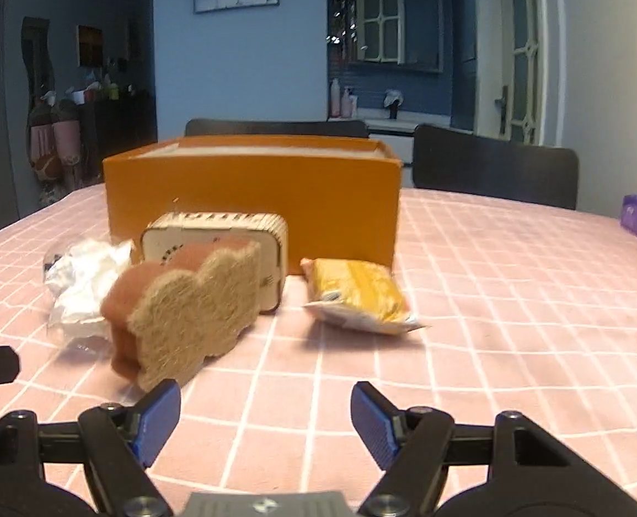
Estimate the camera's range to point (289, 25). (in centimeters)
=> 187.6
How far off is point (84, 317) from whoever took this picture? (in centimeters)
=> 24.0
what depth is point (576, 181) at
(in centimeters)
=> 83.0
